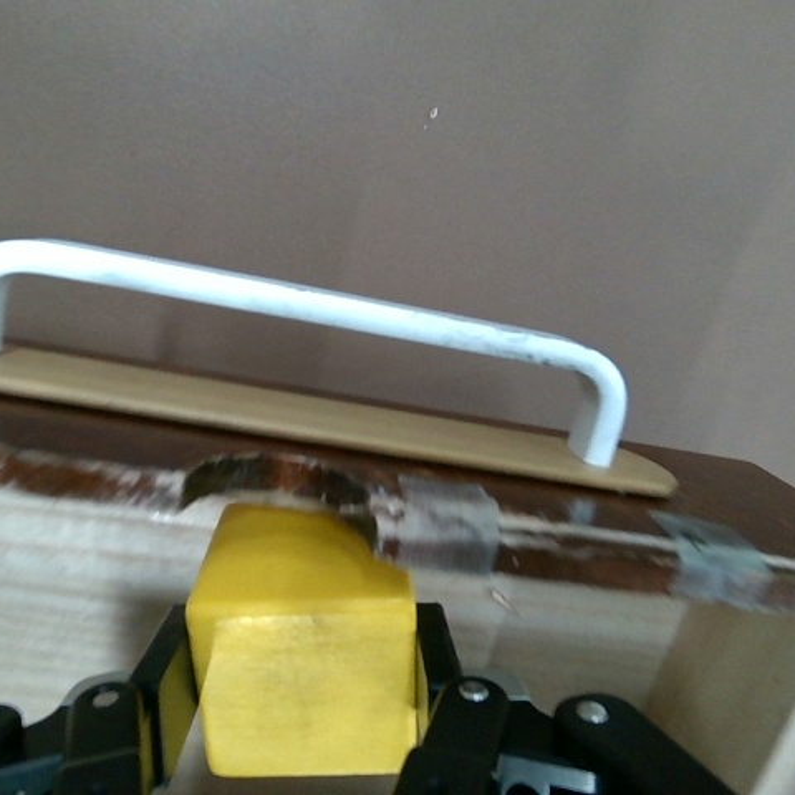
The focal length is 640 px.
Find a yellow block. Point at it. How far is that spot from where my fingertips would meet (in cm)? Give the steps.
Where the fingertips would meet: pixel (306, 633), depth ≈ 16.4 cm
Yellow block: pixel (303, 668), depth ≈ 13.9 cm
Forward = object depth - fingertip depth = 13.9 - 16.4 = -2.5 cm
Right of the fingertips ≈ 0.1 cm
Down from the fingertips ≈ -0.2 cm
Straight-line distance = sqrt(forward^2 + right^2 + down^2) = sqrt((-2.5)^2 + 0.1^2 + (-0.2)^2) = 2.5 cm
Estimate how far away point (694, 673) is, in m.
0.21
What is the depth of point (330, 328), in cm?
30.0
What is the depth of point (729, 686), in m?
0.20
